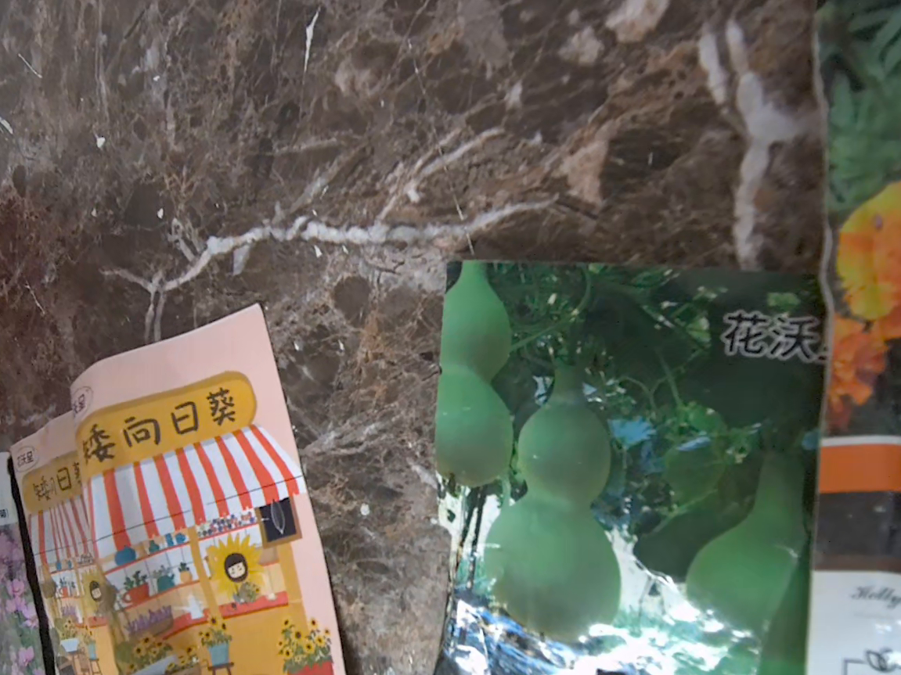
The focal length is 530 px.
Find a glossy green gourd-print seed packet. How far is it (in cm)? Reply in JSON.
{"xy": [628, 389], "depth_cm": 13.5}
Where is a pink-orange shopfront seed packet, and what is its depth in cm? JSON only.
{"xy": [215, 604], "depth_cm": 22.4}
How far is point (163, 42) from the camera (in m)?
0.22
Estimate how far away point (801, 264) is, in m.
0.12
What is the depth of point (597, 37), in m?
0.13
